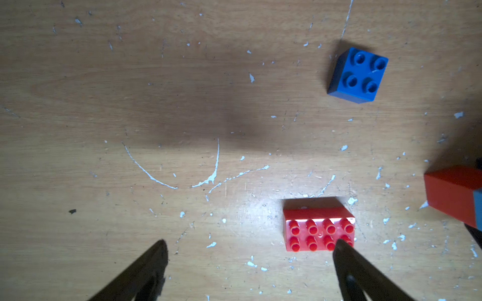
[request] Which side border of the image, right or left, has less space between it and the red block at (315, 227)?
(a) right
(b) left
[reply] (a) right
[request] With the gripper at the image centre, which of its sides is more likely to bump the dark blue square lego brick at (360, 67), left or right?
(a) right
(b) left
[reply] (a) right
[request] If this photo were rotated 180 degrees, would the red block at (315, 227) end up right of centre?
(a) no
(b) yes
[reply] (a) no
